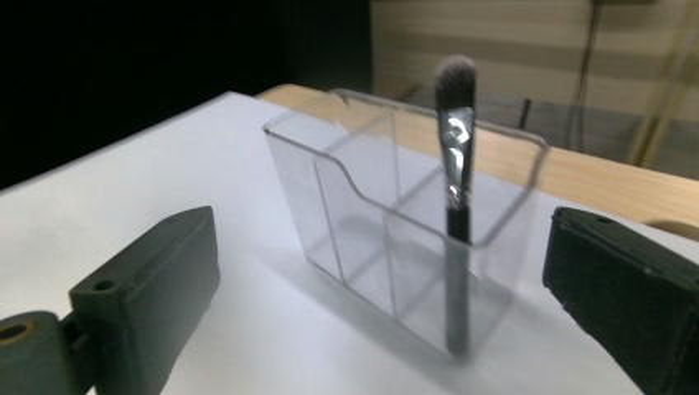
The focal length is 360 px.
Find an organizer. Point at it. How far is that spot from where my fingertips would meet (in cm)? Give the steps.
Where the fingertips would meet: at (376, 217), depth ≈ 11.2 cm
Organizer: at (355, 144), depth ≈ 18.6 cm
Forward = object depth − fingertip depth = 18.6 − 11.2 = 7.4 cm
Right of the fingertips ≈ -0.5 cm
Down from the fingertips ≈ -3.4 cm
Total distance = √(forward² + right² + down²) = √(7.4² + (-0.5)² + (-3.4)²) = 8.2 cm
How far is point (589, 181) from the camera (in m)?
0.301
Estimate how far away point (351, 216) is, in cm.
17.0
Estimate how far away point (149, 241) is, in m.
0.073
